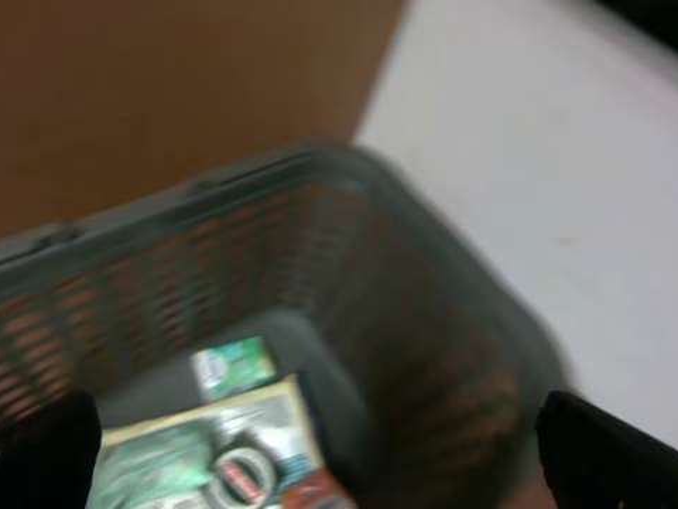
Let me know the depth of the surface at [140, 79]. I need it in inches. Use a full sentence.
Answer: The surface at [140, 79] sits 16.2 in from the camera.
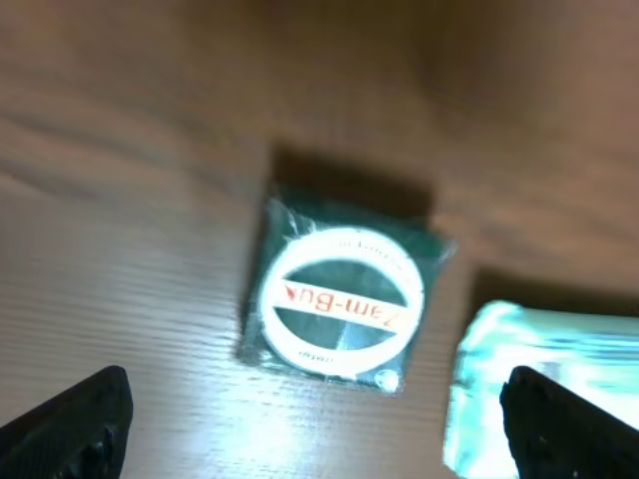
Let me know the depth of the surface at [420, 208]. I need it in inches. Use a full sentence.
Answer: The surface at [420, 208] sits 6.7 in from the camera.
